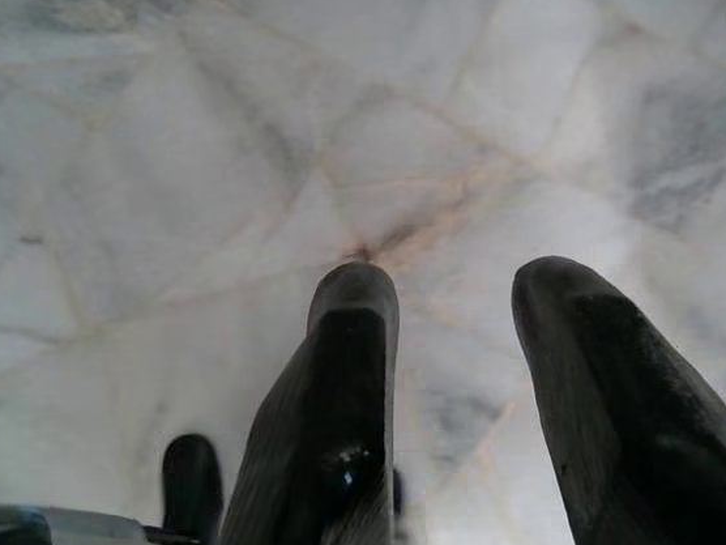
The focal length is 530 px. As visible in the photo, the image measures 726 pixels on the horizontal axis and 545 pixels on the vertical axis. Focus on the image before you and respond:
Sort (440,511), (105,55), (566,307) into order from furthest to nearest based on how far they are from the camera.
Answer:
(105,55), (440,511), (566,307)

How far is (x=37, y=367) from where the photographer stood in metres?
0.689

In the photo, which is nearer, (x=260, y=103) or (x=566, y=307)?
(x=566, y=307)

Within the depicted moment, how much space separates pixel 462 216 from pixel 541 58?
0.846 ft

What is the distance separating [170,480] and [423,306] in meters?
0.368

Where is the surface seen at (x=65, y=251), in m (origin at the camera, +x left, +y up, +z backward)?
(0.400, 0.028, -0.719)

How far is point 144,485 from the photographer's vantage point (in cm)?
64.6

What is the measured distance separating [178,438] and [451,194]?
0.459m

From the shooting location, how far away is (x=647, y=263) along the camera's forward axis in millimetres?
637

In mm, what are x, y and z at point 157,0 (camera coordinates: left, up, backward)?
(315, 417, -816)

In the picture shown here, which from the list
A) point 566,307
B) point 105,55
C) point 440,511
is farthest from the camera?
point 105,55

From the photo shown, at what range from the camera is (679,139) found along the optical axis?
675mm

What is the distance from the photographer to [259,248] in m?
0.687

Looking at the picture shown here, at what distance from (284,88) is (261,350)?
36.6 centimetres

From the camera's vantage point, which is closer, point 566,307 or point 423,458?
point 566,307

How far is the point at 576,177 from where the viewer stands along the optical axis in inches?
26.28

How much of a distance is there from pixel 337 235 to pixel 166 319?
24.4cm

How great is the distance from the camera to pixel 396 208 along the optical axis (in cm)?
67.9

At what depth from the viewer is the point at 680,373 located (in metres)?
0.061

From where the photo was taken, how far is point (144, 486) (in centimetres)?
64.6

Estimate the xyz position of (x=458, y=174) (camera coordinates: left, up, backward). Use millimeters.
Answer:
(-125, 129, -681)

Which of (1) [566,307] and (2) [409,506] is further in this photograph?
(2) [409,506]

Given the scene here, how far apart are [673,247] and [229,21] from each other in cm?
69.8
